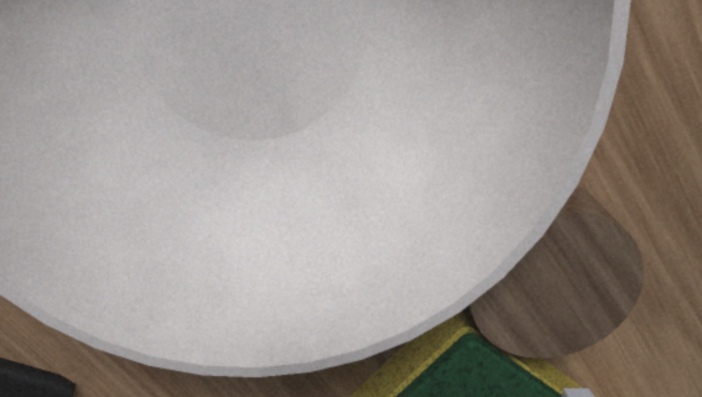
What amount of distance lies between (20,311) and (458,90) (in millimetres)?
149

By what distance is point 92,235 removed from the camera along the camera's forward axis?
16.3 centimetres

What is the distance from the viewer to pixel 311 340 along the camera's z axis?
162 millimetres

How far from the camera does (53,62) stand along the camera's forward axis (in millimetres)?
160

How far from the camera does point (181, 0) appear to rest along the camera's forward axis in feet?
0.540

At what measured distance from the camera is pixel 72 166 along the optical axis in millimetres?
164

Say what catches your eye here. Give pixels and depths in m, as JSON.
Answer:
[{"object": "cylinder", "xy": [565, 286], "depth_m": 0.185}, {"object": "bowl", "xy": [233, 125], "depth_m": 0.179}]

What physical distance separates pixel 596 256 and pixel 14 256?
146 mm

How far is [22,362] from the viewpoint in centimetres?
21.1

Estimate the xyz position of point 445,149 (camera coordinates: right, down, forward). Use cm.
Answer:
(2.3, -1.2, 17.0)

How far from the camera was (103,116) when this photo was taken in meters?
0.170

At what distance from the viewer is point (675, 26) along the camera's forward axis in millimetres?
182

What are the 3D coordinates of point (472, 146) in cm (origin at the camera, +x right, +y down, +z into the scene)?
(2.9, -1.2, 16.4)
